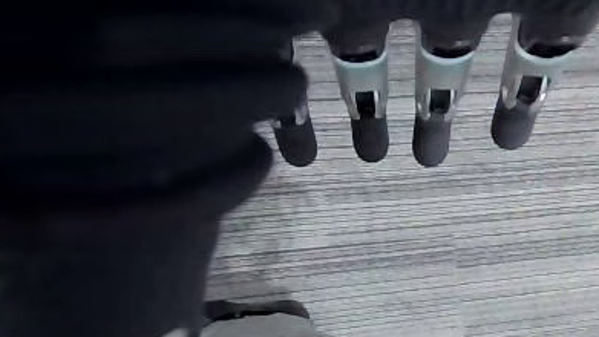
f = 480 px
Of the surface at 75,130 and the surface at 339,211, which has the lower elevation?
the surface at 339,211
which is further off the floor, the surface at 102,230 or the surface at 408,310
the surface at 102,230
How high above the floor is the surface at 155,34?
approx. 58.8 centimeters
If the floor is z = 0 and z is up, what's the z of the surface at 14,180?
approx. 58.5 centimeters
